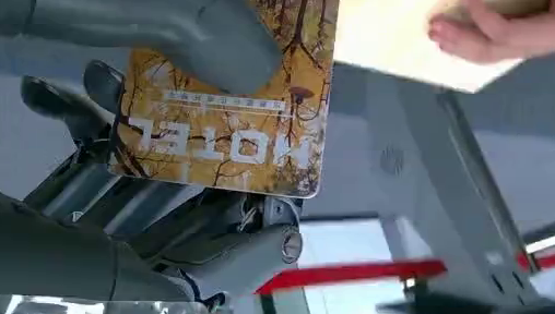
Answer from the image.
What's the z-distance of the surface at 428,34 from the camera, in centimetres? Somewhere near 42.7cm.
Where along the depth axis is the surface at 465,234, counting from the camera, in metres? Roughly 1.286m from the viewpoint.
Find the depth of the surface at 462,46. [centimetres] Estimated at 41.2cm.
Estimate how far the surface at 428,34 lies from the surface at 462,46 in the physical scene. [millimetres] Just about 32mm.
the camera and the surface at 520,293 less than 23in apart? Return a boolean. false
